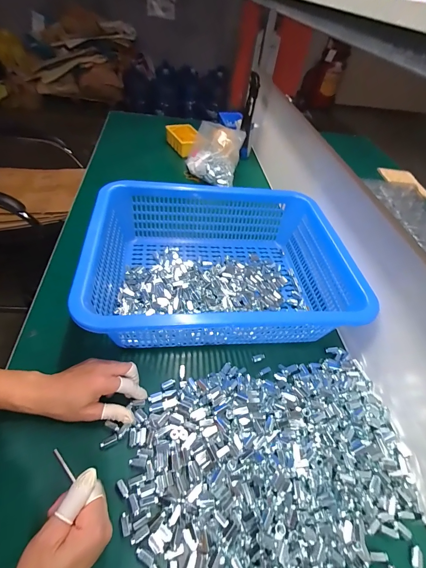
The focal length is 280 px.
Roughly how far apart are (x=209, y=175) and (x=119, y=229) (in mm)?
387

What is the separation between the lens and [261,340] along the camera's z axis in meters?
0.497

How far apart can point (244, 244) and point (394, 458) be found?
0.483 m

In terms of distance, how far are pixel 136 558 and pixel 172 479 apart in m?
0.078

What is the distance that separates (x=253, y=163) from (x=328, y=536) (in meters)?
1.019

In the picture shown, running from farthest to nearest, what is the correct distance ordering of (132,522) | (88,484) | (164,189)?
1. (164,189)
2. (132,522)
3. (88,484)

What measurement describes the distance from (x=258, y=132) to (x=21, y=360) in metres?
1.049

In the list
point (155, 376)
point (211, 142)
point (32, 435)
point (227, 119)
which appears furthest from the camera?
point (227, 119)

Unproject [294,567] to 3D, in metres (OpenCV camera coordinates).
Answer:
(0.091, 0.316, 0.311)

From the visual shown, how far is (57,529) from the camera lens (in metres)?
0.264

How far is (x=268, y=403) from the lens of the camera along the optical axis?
1.373 feet

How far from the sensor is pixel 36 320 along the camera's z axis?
482 millimetres

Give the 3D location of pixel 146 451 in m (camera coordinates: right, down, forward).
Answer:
(-0.088, 0.223, 0.371)

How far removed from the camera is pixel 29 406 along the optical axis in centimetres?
34.9

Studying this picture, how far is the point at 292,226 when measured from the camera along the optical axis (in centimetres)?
66.4

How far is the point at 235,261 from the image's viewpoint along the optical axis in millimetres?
637

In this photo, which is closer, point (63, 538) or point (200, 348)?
point (63, 538)

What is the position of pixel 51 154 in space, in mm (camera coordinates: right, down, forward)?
(-788, -629, 1360)

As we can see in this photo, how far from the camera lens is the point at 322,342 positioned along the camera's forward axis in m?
0.523

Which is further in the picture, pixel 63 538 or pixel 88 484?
pixel 88 484

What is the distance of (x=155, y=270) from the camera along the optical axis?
1.867ft

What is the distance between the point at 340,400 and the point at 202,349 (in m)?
0.234

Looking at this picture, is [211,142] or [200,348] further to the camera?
[211,142]
